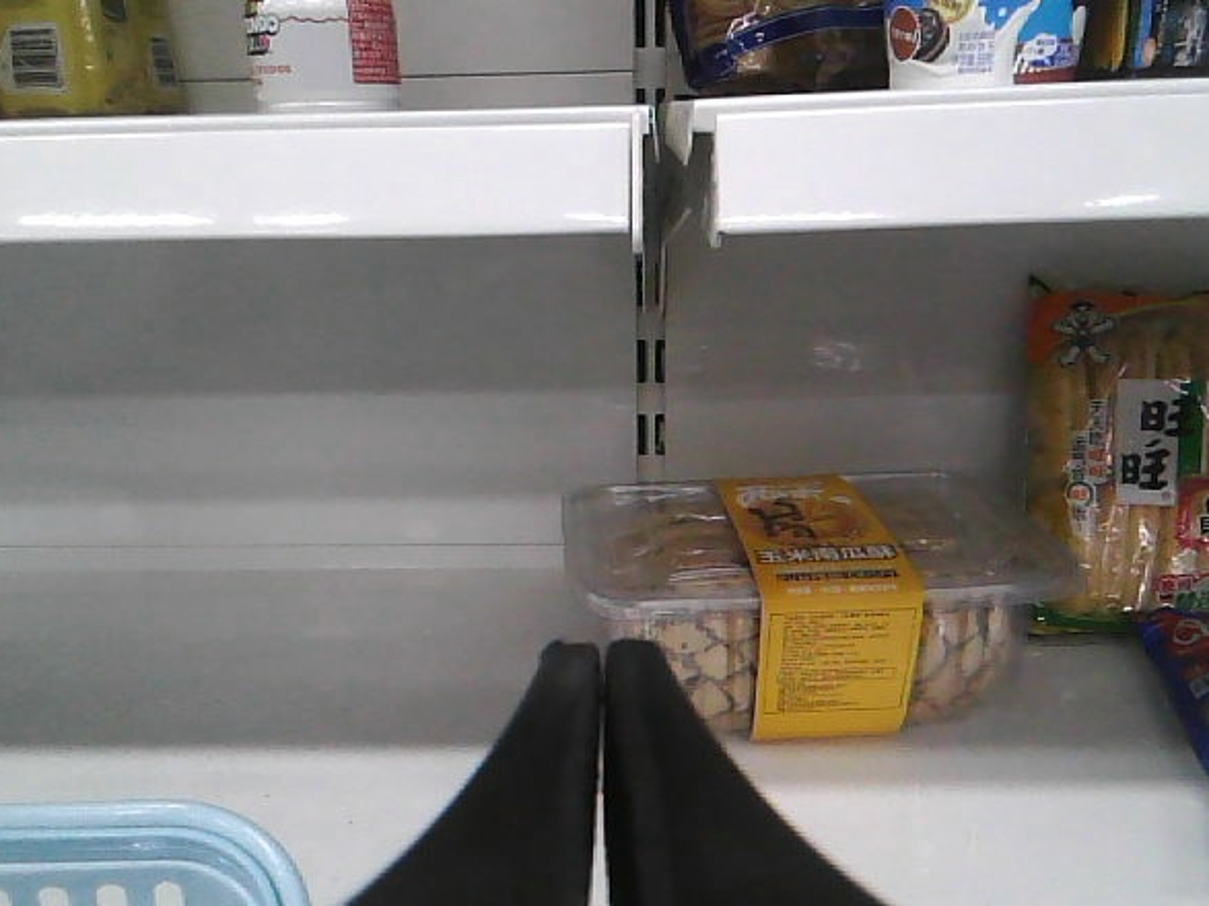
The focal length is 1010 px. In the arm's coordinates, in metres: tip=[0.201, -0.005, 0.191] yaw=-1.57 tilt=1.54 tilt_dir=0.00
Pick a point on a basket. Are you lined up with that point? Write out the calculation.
Basket: at (124, 855)
Where the gripper would land if lowered vertically: below the picture
Gap right in the picture ≈ -0.146 m
Gap up in the picture ≈ 0.142 m
Picture right, in the arm's axes = (cos(yaw), sin(yaw)) = (cos(-1.57), sin(-1.57)) = (0.001, -1.000)
Picture up, in the arm's axes = (-sin(yaw), cos(yaw)) = (1.000, 0.001)
Move = gap right × picture right + gap up × picture up = -0.146 × (0.001, -1.000) + 0.142 × (1.000, 0.001) = (0.142, 0.146) m
Target = tip + move = (0.201, -0.005) + (0.142, 0.146) = (0.343, 0.141) m
Length of the move = √(0.142² + 0.146²) = 0.204 m
Lined up (within 0.02 m)? 0.204 ≥ 0.02, so no
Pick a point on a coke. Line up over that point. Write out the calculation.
Coke: at (324, 54)
Where the gripper would land if lowered vertically: below the picture
Gap right in the picture ≈ -0.087 m
Gap up in the picture ≈ 0.274 m
Picture right, in the arm's axes = (cos(yaw), sin(yaw)) = (cos(-1.57), sin(-1.57)) = (0.001, -1.000)
Picture up, in the arm's axes = (-sin(yaw), cos(yaw)) = (1.000, 0.001)
Move = gap right × picture right + gap up × picture up = -0.087 × (0.001, -1.000) + 0.274 × (1.000, 0.001) = (0.274, 0.087) m
Target = tip + move = (0.201, -0.005) + (0.274, 0.087) = (0.475, 0.082) m
Length of the move = √(0.274² + 0.087²) = 0.287 m
Already lined up (within 0.02 m)? 0.287 ≥ 0.02, so no
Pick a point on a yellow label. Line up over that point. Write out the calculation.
Yellow label: at (824, 598)
Where the gripper would land if lowered vertically: below the picture
Gap right in the picture ≈ 0.099 m
Gap up in the picture ≈ 0.293 m
Picture right, in the arm's axes = (cos(yaw), sin(yaw)) = (cos(-1.57), sin(-1.57)) = (0.001, -1.000)
Picture up, in the arm's axes = (-sin(yaw), cos(yaw)) = (1.000, 0.001)
Move = gap right × picture right + gap up × picture up = 0.099 × (0.001, -1.000) + 0.293 × (1.000, 0.001) = (0.293, -0.099) m
Target = tip + move = (0.201, -0.005) + (0.293, -0.099) = (0.494, -0.104) m
Length of the move = √(0.293² + (-0.099)²) = 0.309 m
Already lined up (within 0.02 m)? 0.309 ≥ 0.02, so no
